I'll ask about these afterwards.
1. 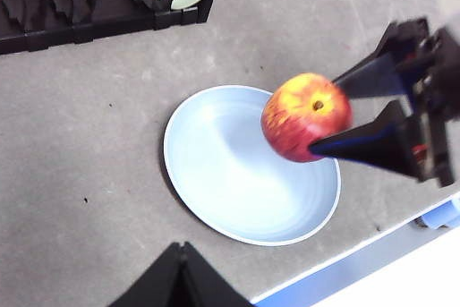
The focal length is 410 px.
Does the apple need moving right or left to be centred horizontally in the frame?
Left
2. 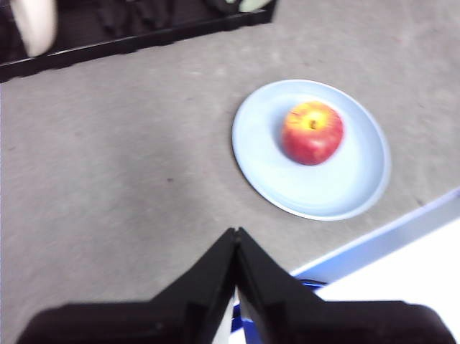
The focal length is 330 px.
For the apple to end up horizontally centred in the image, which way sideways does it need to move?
Left
